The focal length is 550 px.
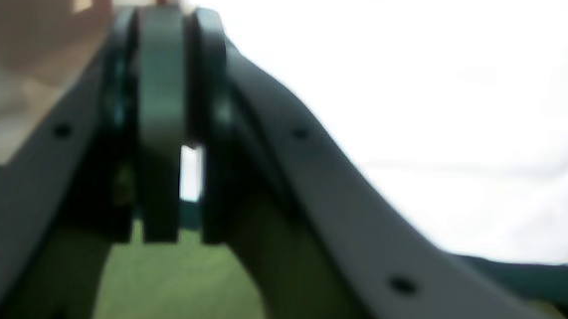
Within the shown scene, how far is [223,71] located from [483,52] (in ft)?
0.355

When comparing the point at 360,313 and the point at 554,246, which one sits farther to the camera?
the point at 554,246

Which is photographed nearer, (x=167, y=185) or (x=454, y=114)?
(x=167, y=185)

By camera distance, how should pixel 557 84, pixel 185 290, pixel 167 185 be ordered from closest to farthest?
pixel 167 185 → pixel 557 84 → pixel 185 290

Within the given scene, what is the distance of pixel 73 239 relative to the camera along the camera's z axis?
0.075 meters

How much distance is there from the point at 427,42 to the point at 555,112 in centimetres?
5.5

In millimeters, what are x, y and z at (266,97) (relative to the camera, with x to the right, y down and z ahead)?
(-3, -11, 93)

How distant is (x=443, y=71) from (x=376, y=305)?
0.127m

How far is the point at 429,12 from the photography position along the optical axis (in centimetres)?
16.4

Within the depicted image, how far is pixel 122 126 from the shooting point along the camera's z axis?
3.58 inches

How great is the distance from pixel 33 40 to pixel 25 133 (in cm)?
2.9

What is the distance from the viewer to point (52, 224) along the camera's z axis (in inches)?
2.55

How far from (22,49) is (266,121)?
8.8cm

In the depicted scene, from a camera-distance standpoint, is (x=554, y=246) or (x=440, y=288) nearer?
(x=440, y=288)

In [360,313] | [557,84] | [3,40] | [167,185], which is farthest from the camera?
[557,84]

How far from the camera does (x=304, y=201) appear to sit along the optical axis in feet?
0.240

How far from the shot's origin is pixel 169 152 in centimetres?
9.2

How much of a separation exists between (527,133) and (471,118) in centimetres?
2.3

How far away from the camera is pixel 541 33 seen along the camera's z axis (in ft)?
0.589

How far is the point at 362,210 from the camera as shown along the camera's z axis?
7.3cm

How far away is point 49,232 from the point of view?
0.208ft

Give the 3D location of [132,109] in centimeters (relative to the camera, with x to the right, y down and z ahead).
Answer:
(-2.6, -0.9, 9.2)

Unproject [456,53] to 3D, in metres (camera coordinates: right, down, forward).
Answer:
(0.050, -0.033, 0.173)
